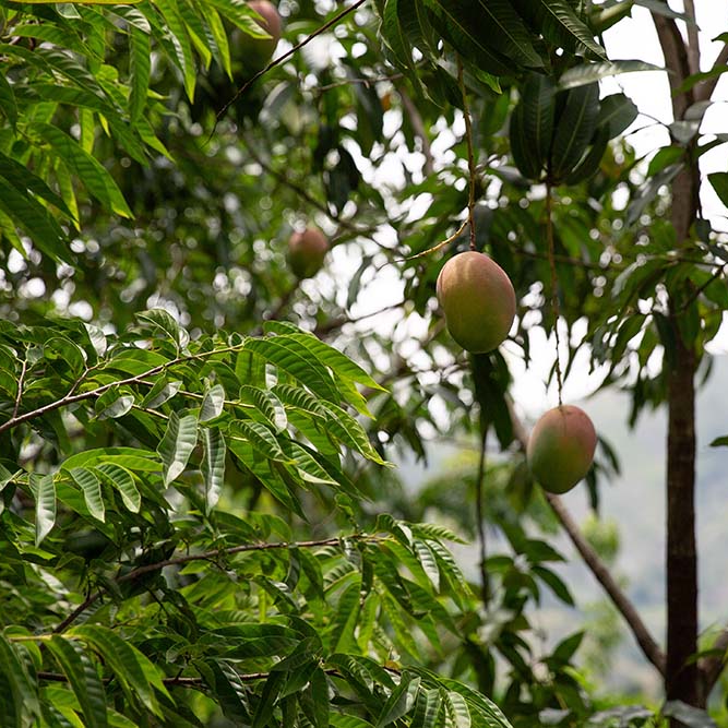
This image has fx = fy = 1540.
### i need the depth for the elongated leaf seen at (533, 124)
Measure in metres.
Approx. 1.75m.

### how far away is the green leaf seen at (601, 72) from the camera in this shot
Measure in metres.
Approx. 1.64m.

### How much is the distance from the green leaf seen at (601, 72) to the blushing red mango seen at (476, 301) in metres?
Approx. 0.28m.

### Which of the blushing red mango seen at (476, 301) and point (508, 613) is at the greater distance from the camera?
Point (508, 613).

### How far does the twig seen at (186, 560) lie from the point of view of this shot in metres?
Approx. 1.55m.

### How far does the camera sit from point (568, 157) in metres?
Approx. 1.76m.

### Which is the far one, point (438, 199) or point (112, 377)?
Point (438, 199).

